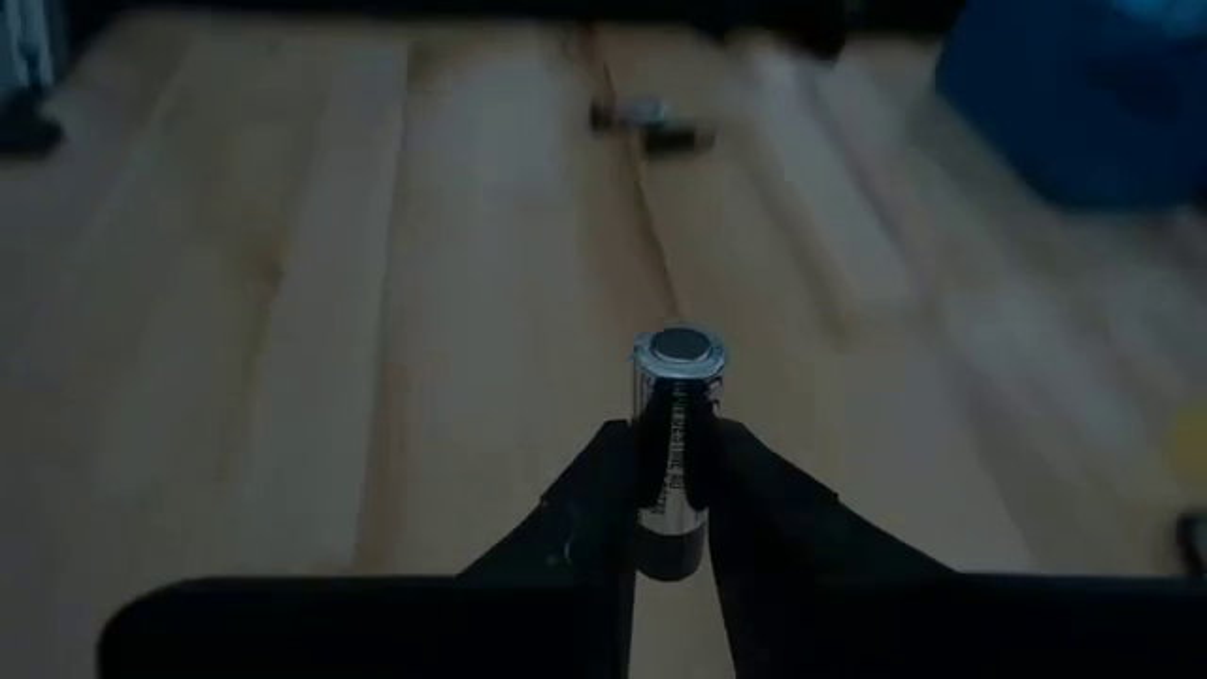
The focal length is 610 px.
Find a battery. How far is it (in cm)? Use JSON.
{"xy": [676, 351], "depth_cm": 9.5}
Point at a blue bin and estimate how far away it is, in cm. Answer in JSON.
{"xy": [1066, 76], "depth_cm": 36.1}
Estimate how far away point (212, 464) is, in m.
0.220
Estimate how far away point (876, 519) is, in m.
0.235
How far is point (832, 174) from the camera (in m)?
0.381
